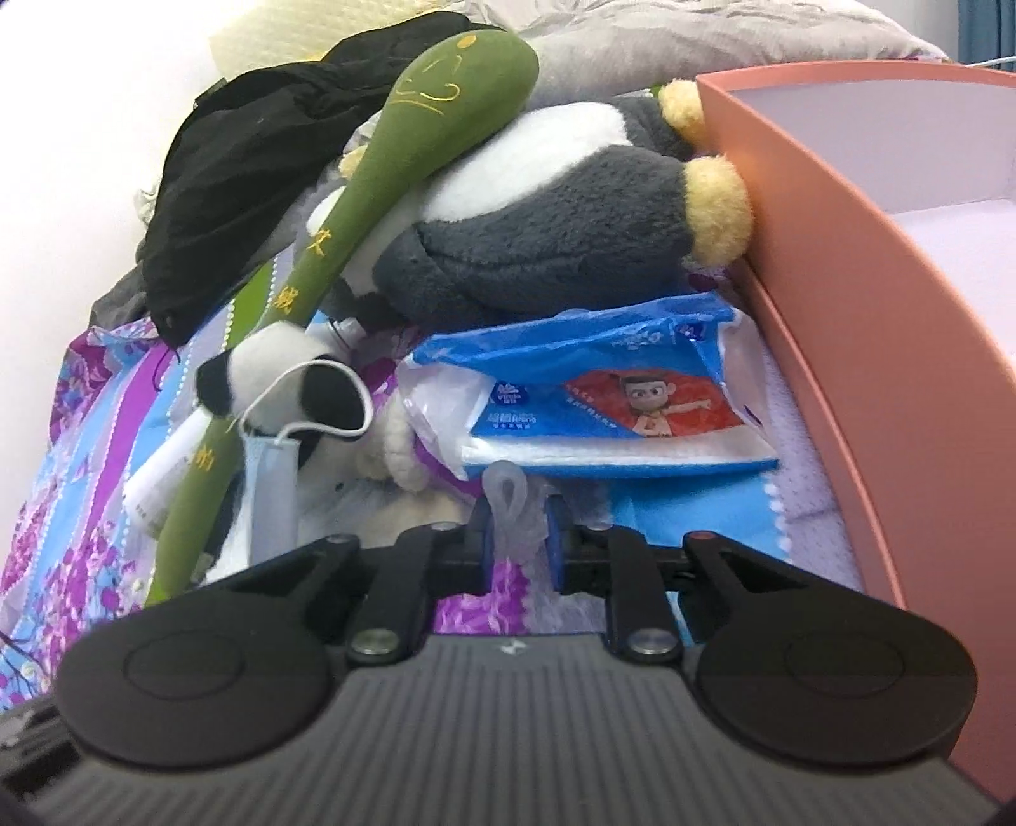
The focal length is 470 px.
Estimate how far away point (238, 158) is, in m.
0.396
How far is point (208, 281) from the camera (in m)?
0.456
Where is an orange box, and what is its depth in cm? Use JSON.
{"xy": [888, 330], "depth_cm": 10.3}
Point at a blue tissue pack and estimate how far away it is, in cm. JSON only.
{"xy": [603, 408], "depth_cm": 17.8}
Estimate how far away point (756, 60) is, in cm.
37.5
